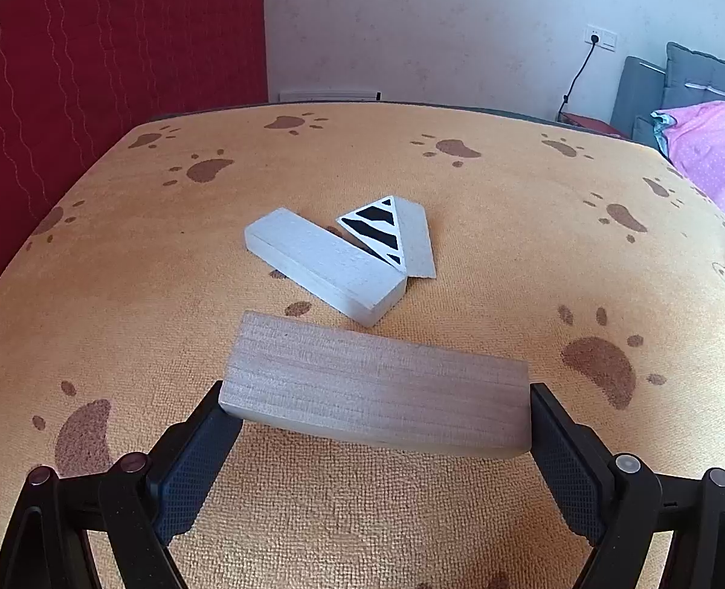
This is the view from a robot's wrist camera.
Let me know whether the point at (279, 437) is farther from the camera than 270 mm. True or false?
False.
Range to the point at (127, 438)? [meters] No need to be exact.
0.12 m.
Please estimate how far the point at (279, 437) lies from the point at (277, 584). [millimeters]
57 mm.
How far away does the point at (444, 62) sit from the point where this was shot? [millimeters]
1231 mm.
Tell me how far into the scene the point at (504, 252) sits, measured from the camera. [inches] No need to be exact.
8 in.
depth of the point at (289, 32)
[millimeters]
1142 mm.
